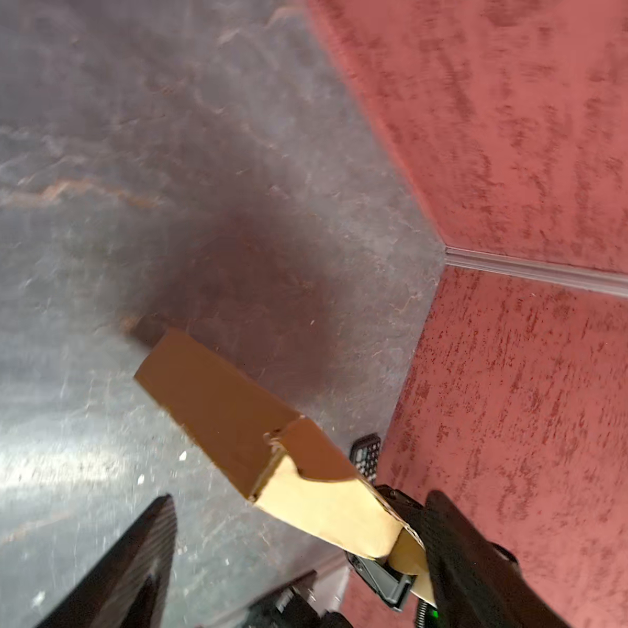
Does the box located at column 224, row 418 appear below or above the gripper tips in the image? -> Above
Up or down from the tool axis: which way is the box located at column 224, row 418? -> Down
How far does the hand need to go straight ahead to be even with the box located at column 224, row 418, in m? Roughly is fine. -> Roughly 0.11 m
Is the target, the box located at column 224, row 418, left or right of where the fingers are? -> Left
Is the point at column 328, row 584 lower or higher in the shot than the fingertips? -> Lower
